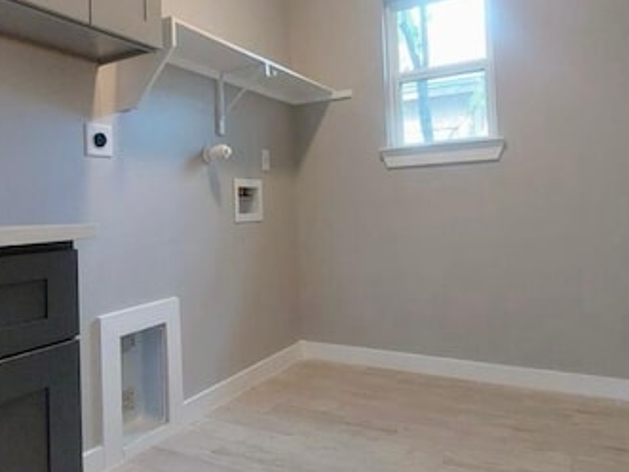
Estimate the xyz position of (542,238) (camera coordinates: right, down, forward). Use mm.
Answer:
(1093, 4, 2708)

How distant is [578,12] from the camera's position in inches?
100

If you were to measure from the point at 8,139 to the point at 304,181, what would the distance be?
6.33ft

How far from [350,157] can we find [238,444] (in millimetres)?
1685

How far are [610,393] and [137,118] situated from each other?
2.42 m

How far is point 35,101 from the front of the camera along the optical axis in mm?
1560

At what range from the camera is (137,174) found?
2021 millimetres

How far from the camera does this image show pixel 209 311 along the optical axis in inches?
97.3

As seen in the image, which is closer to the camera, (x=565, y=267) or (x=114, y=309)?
(x=114, y=309)

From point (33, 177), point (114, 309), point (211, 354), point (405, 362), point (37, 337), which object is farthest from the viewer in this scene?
point (405, 362)

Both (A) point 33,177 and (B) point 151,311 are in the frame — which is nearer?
(A) point 33,177

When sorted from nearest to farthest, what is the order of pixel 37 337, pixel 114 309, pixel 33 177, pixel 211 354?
pixel 37 337 → pixel 33 177 → pixel 114 309 → pixel 211 354

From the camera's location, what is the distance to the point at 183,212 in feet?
7.48

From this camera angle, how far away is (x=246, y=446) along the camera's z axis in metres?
2.07

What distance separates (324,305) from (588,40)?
6.30 ft

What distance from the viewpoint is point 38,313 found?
1.01m

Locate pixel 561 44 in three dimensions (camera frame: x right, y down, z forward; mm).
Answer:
(1164, -919, 2592)

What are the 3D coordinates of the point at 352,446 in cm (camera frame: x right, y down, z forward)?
(13, 78, 208)

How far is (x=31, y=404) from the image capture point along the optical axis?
995mm

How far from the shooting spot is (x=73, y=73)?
5.50 ft

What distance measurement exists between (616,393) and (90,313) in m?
2.32

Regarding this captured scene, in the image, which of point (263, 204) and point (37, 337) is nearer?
point (37, 337)

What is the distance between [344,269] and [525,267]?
3.12ft
